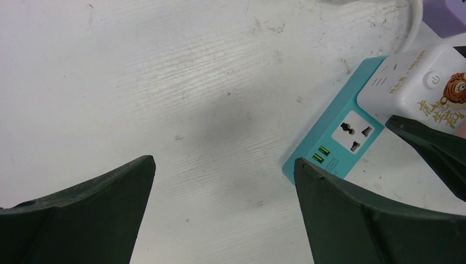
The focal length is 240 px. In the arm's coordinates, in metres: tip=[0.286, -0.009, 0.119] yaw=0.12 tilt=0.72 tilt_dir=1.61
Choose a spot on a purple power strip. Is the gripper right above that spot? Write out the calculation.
Purple power strip: pixel (444, 17)
Going straight down, the gripper lands at: (220, 133)
Error right in the image ≈ 0.220 m
Error up in the image ≈ 0.119 m
Image right, in the arm's axes = (cos(yaw), sin(yaw)) = (cos(0.12), sin(0.12)) = (0.993, 0.120)
Image up, in the arm's axes = (-sin(yaw), cos(yaw)) = (-0.120, 0.993)
Move = error right * image right + error up * image up = 0.220 * (0.993, 0.120) + 0.119 * (-0.120, 0.993) = (0.204, 0.145) m
Target = tip + move = (0.286, -0.009) + (0.204, 0.145) = (0.490, 0.136) m
Distance to move = sqrt(0.204^2 + 0.145^2) = 0.250 m
Lined up (within 0.02 m)? 0.250 >= 0.02, so no
